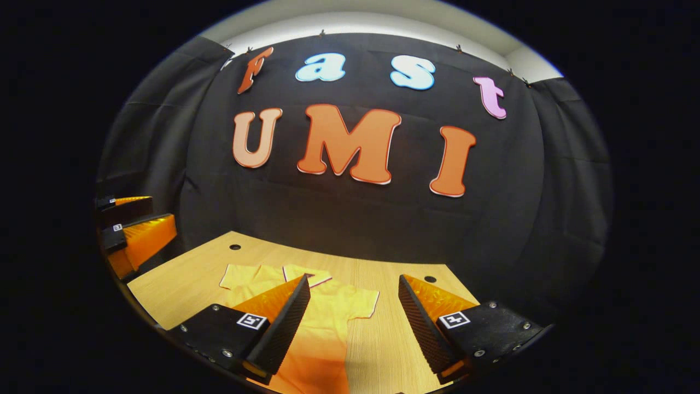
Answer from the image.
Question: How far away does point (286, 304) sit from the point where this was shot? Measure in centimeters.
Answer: 9.3

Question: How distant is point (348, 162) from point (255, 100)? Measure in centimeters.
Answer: 55.7

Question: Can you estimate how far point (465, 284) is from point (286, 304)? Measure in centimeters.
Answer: 96.3

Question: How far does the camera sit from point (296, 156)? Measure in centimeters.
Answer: 62.7

